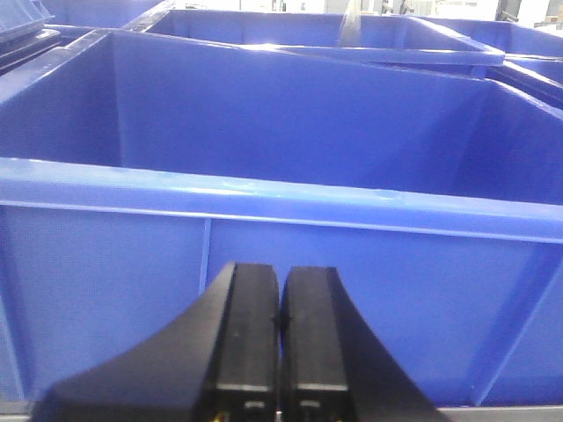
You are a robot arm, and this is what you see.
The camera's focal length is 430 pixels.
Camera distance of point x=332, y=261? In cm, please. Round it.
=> 23
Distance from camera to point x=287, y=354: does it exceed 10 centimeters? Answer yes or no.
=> No.
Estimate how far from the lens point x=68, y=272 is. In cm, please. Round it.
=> 22
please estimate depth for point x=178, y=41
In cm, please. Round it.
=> 48
